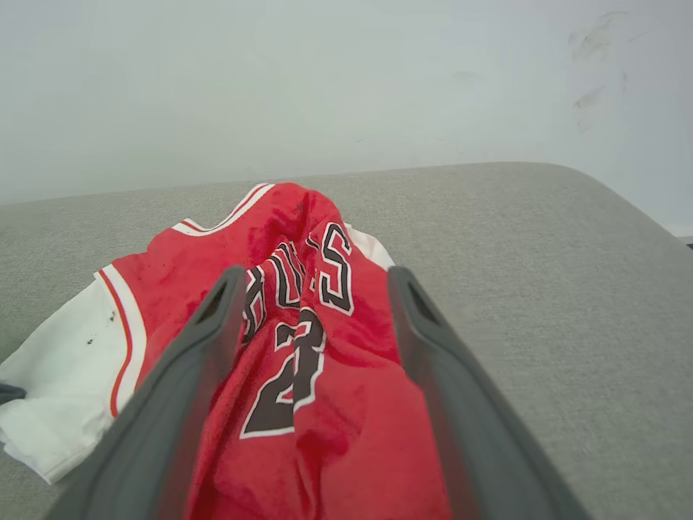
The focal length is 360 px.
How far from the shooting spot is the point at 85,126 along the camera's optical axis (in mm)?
515

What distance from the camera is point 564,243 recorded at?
1.055 feet

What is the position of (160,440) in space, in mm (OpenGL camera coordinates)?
(-32, -31, -57)

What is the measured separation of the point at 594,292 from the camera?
0.902 feet

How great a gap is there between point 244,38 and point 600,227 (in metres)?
0.488

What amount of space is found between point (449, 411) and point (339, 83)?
544 millimetres

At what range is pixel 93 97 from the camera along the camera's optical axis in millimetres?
492

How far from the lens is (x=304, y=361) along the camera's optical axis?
17.9 centimetres

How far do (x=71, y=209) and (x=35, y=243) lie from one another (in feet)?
0.257

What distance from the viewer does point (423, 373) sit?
0.271ft

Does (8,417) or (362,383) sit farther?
(8,417)

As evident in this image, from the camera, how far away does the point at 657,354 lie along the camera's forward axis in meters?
0.235

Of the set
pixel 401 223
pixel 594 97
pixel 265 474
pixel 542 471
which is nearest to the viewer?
pixel 542 471

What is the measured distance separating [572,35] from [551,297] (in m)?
0.481

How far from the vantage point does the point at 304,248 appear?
10.46 inches

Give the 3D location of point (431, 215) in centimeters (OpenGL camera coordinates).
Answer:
(8.2, 4.4, -35.4)

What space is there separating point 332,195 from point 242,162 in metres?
0.262

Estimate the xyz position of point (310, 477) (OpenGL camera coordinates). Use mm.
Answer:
(-15, -92, -148)

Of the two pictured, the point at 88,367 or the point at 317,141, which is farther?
the point at 317,141

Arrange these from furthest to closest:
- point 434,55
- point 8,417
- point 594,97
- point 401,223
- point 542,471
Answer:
1. point 594,97
2. point 434,55
3. point 401,223
4. point 8,417
5. point 542,471

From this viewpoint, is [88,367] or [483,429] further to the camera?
[88,367]

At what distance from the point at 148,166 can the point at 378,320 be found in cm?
53.9

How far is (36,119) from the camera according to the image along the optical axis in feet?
1.640
